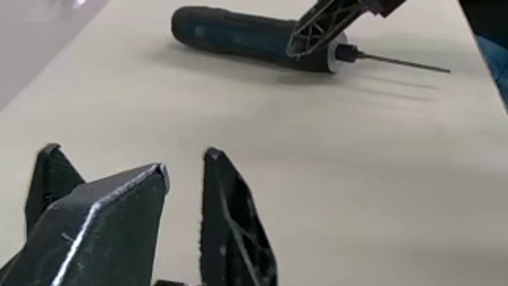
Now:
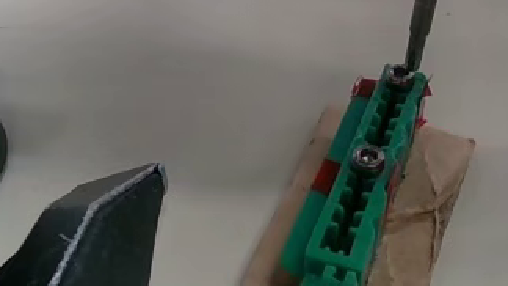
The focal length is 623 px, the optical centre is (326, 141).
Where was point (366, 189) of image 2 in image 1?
out of view
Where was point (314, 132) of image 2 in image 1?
out of view
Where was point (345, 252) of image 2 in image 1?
out of view
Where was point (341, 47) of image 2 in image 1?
out of view
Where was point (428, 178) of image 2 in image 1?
out of view
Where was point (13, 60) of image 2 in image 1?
out of view
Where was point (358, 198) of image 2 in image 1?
out of view
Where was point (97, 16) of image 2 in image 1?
out of view
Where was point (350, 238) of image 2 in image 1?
out of view
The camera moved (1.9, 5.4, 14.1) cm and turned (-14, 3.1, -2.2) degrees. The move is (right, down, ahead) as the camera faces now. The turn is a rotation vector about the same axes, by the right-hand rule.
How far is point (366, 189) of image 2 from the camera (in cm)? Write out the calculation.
In image 1: out of view, so can't triangulate
Depth by eye: about 9.8 cm
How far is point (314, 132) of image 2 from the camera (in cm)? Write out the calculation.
In image 1: out of view, so can't triangulate
Depth by eye: about 12.2 cm
